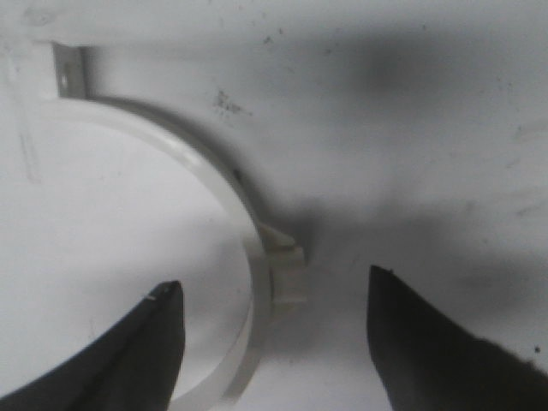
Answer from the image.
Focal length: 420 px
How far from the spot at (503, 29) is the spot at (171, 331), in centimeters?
14.1 cm
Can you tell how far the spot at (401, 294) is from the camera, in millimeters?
99 mm
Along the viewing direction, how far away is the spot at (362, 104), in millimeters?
144 mm
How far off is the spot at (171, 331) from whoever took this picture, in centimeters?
10.2 cm
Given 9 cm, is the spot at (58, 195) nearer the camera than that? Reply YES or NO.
NO
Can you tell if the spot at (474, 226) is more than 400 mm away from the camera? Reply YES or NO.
NO
